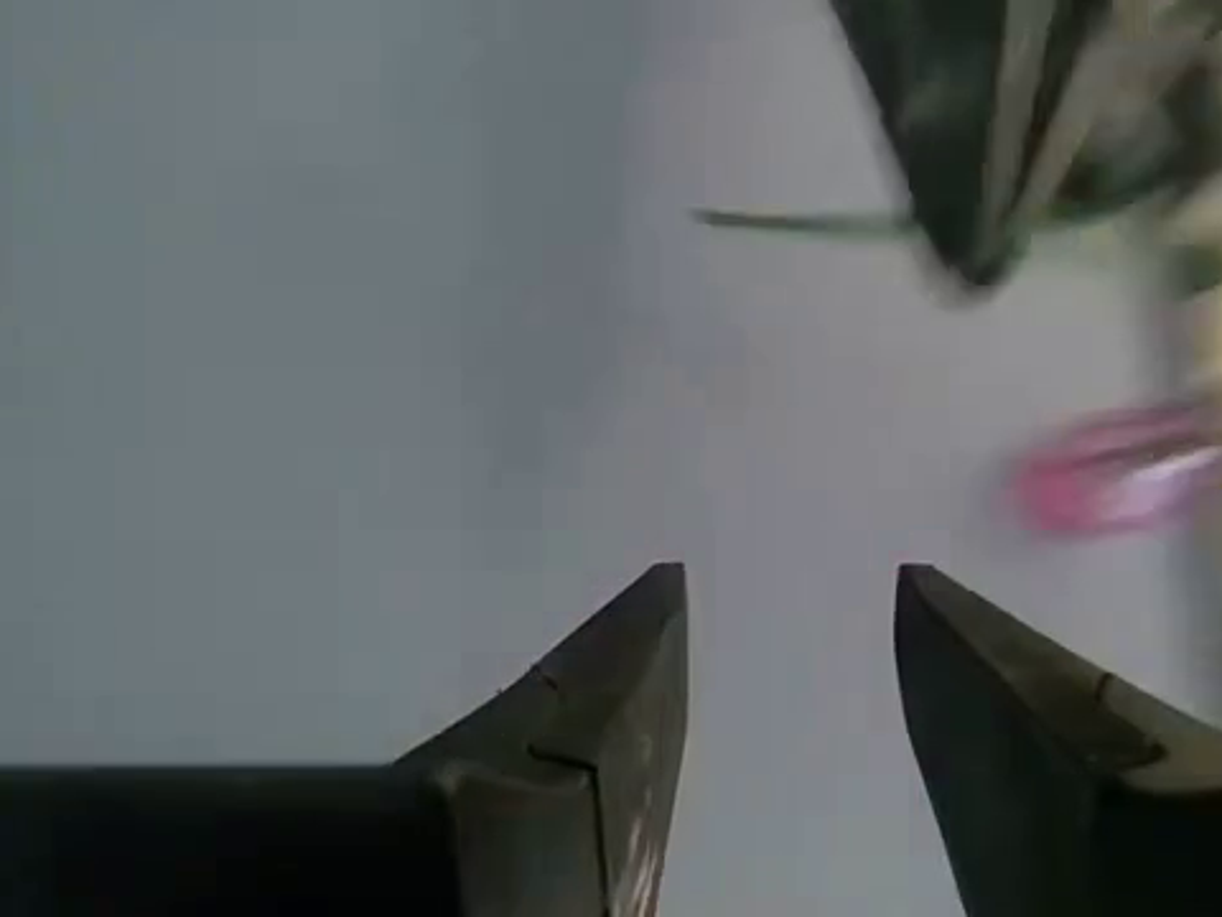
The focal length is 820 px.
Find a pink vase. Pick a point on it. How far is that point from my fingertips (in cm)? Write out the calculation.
Where the fingertips would meet: at (798, 602), depth ~ 10.9 cm
Pink vase: at (1126, 472), depth ~ 36.3 cm
Ahead = object depth - fingertip depth = 36.3 - 10.9 = 25.4 cm
Right of the fingertips ~ 17.1 cm
Down from the fingertips ~ -1.4 cm
Total distance = sqrt(ahead**2 + right**2 + down**2) = sqrt(25.4**2 + 17.1**2 + (-1.4)**2) = 30.7 cm
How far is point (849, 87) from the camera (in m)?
0.45
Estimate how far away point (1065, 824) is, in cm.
6.2
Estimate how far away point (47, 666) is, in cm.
19.8
